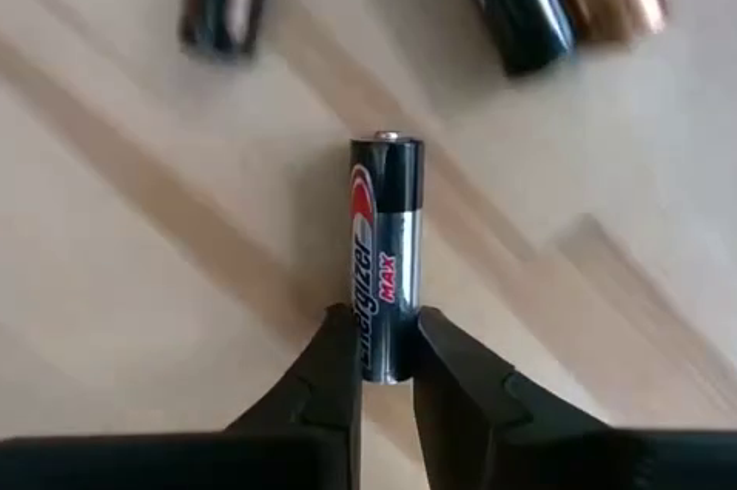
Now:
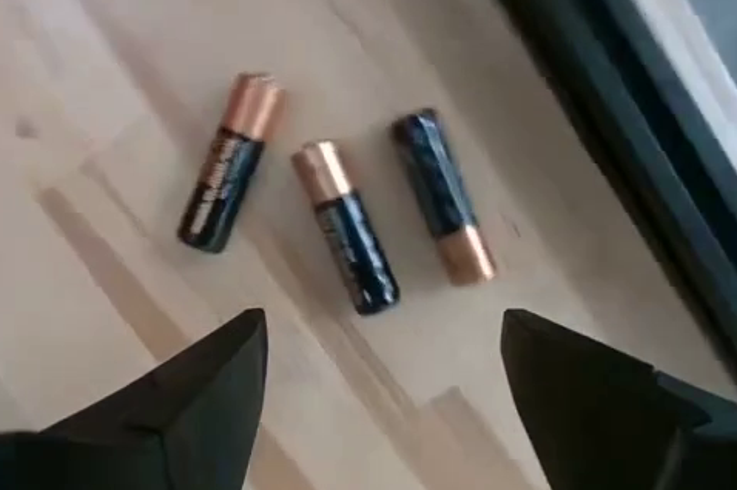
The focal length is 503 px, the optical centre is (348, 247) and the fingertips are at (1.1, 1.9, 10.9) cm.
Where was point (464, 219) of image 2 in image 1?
out of view
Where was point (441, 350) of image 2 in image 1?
[570, 162]
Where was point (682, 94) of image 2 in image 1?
out of view
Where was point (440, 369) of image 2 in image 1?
[567, 191]
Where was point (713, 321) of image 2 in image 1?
out of view
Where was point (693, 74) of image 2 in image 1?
out of view
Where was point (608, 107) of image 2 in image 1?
out of view
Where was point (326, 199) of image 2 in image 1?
out of view
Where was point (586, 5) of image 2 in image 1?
out of view
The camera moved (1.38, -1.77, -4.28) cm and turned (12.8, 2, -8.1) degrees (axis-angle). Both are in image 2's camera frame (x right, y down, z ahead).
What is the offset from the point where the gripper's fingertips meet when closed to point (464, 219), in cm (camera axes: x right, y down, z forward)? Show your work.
Match in image 1: out of view, so can't triangulate
Estimated depth ≈ 13.1 cm
Right of the camera = (x - centre x) * depth / focal length = (464 - 348) * 13.1 / 503 = 3.0 cm
Down from the camera = (y - centre y) * depth / focal length = (219 - 247) * 13.1 / 503 = -0.7 cm
From the fingertips = (right, down, depth) - fingertips = (3.0, -0.7, 13.1) - (1.1, 1.9, 10.9) = (1.9, -2.6, 2.2) cm
Between the fingers? no
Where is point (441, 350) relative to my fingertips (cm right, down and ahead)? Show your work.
Match in image 1: (570, 162)
Lens distortion: small
With the camera's turn undone = (570, 162) rotated by (-12.8, -2, 8.1) degrees = (550, 305)
Parallax in x = 550 - 441 = 109 px
Pixels from centre = 550 - 348 = 202 px
Depth = (focal length * move right - pixels from centre * move ahead) / parallax = (503 * 1.38 - 202 * (-4.28)) / 109 = (694.14 - (-864.56)) / 109 = 1558.7 / 109 = 14.3 cm
Right of the camera = (x - centre x) * depth / focal length = (441 - 348) * 14.3 / 503 = 2.6 cm
Down from the camera = (y - centre y) * depth / focal length = (350 - 247) * 14.3 / 503 = 2.9 cm
From the fingertips = (right, down, depth) - fingertips = (2.6, 2.9, 14.3) - (1.1, 1.9, 10.9) = (1.5, 1.0, 3.4) cm
Between the fingers? no
